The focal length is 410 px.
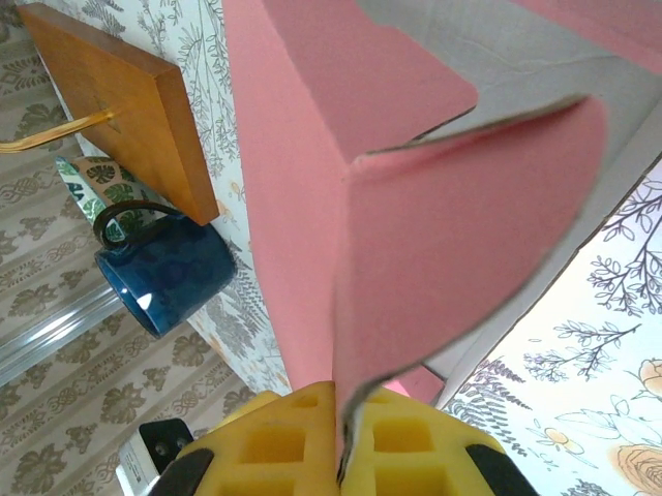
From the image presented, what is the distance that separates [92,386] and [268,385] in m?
0.352

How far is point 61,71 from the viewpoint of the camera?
0.343 meters

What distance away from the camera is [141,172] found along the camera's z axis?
0.344 m

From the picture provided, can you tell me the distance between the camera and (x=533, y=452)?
0.215 meters

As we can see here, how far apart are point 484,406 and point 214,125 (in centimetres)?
23.0

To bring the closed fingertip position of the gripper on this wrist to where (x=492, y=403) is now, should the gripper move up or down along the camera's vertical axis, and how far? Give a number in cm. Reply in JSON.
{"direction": "down", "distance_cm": 4.8}

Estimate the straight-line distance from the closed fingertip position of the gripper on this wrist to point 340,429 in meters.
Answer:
0.026

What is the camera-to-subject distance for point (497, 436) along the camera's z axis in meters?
0.230

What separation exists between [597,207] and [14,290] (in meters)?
0.756

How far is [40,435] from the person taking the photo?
62.7 centimetres

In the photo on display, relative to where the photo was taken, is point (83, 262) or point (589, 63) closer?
point (589, 63)

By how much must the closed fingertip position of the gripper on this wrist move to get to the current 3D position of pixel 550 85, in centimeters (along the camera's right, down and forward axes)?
(5.9, -8.1, 1.7)

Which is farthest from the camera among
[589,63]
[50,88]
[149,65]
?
[50,88]

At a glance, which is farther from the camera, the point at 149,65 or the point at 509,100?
the point at 149,65

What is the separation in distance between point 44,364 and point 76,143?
40.3 cm

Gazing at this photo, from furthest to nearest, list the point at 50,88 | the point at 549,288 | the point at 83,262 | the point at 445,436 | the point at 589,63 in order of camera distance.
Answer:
the point at 83,262
the point at 50,88
the point at 549,288
the point at 589,63
the point at 445,436

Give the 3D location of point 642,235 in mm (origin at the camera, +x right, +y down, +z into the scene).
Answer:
(90, -4, 117)

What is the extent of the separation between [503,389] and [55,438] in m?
0.712

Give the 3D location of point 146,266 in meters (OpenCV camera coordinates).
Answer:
(-0.145, 0.014, 0.311)

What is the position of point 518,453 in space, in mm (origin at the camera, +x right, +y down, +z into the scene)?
(104, 116, 225)

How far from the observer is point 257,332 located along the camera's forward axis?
0.440m

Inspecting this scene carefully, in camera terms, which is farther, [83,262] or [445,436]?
[83,262]

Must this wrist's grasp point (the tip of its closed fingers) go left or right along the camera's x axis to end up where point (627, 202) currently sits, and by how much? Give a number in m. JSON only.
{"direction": "right", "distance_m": 0.083}

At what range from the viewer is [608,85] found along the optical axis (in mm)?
101

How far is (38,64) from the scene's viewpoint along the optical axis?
0.443 metres

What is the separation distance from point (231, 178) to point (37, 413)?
0.631m

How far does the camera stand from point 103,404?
0.666 m
